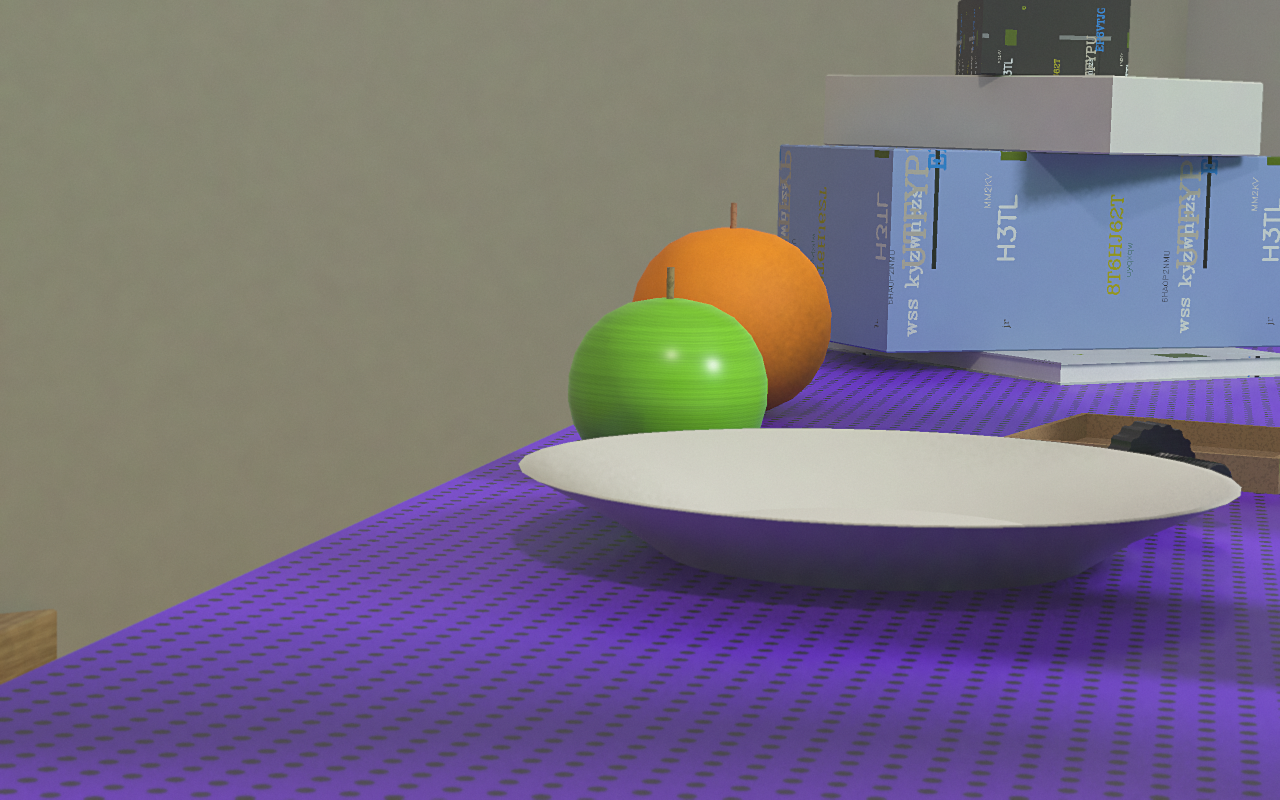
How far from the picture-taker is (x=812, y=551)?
638 mm

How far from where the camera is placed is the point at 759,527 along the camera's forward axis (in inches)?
24.68

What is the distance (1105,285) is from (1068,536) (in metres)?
0.651

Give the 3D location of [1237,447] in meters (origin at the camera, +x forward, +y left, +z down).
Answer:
(0.942, -0.217, 0.017)

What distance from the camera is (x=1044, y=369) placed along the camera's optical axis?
1.205 meters

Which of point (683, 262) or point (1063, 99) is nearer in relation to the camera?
point (683, 262)

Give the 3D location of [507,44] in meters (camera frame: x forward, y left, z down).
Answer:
(4.270, 0.218, -0.585)

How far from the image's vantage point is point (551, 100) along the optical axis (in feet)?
14.208

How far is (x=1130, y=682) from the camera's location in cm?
55.2

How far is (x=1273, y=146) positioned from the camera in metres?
5.007

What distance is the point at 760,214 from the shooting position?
15.116 ft

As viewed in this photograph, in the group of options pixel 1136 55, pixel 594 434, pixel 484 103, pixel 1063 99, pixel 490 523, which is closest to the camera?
pixel 490 523

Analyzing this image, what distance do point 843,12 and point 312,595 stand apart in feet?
13.555

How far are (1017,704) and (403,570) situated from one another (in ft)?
0.644

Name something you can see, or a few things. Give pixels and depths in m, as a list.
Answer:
- plate [878, 495]: 0.774 m

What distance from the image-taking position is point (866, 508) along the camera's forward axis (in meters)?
0.767

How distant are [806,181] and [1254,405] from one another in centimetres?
27.3

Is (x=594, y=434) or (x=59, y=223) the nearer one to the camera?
(x=594, y=434)
